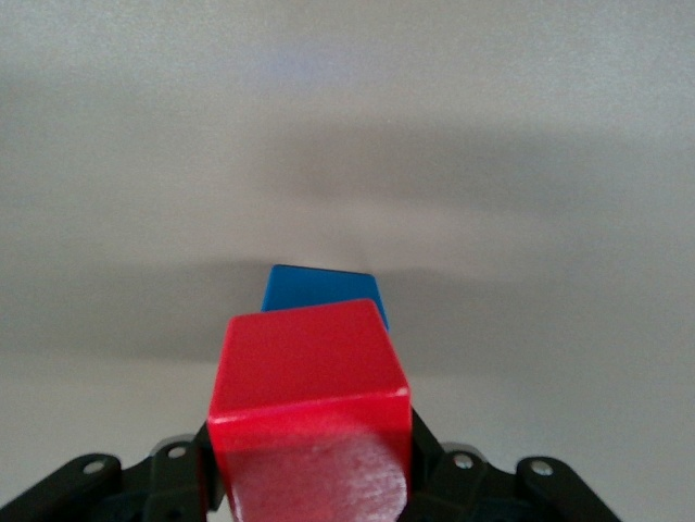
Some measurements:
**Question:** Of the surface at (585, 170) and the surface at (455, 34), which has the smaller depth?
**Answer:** The nearer one is the surface at (455, 34).

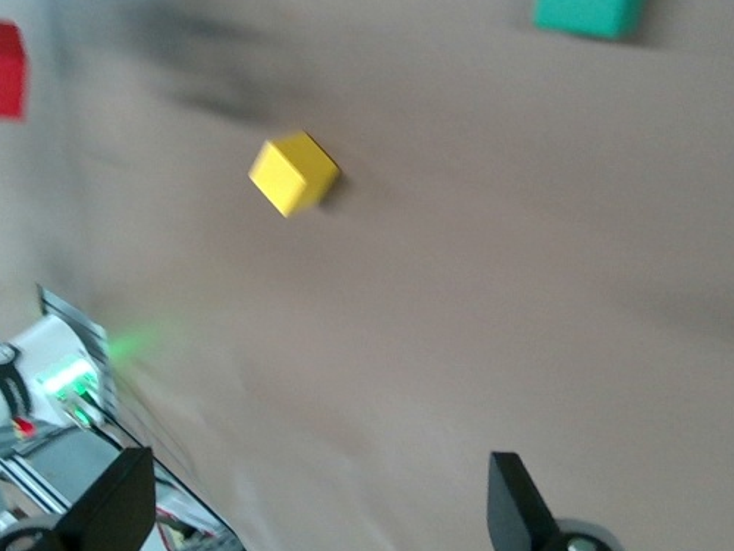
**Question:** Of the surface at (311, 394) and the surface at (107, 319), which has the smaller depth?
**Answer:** The nearer one is the surface at (311, 394).

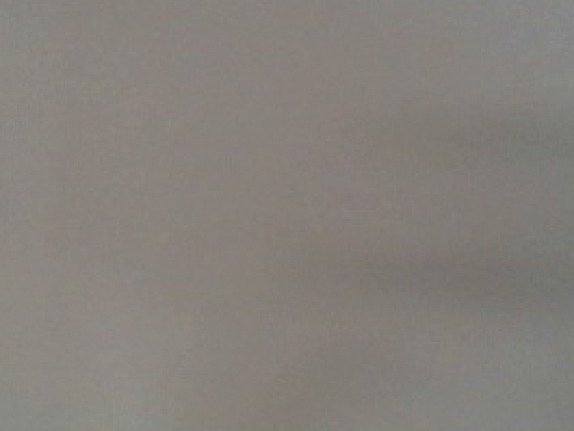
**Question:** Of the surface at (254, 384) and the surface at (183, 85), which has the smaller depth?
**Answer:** The nearer one is the surface at (183, 85).

